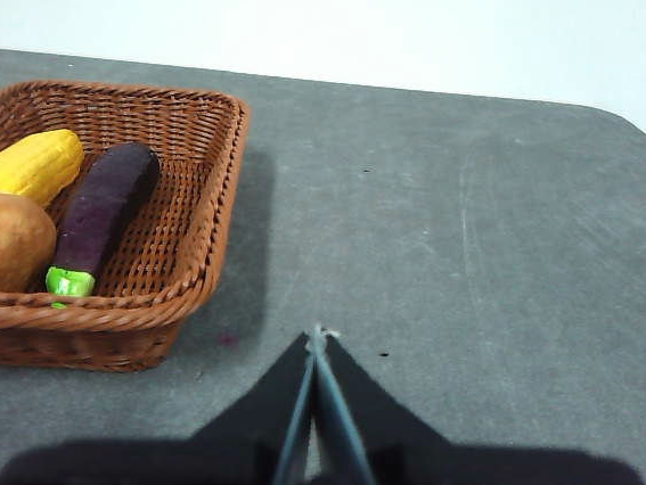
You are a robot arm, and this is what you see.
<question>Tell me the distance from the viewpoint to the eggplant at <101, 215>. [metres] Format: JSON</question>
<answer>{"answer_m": 0.302}</answer>
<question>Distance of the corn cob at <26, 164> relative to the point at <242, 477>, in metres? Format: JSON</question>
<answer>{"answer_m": 0.338}</answer>
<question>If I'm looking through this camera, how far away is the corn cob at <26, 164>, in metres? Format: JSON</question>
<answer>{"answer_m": 0.329}</answer>
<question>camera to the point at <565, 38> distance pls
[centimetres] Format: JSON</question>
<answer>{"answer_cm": 66.9}</answer>
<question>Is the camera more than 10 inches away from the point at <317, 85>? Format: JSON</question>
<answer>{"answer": true}</answer>
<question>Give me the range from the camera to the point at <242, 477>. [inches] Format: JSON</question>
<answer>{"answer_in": 2.1}</answer>
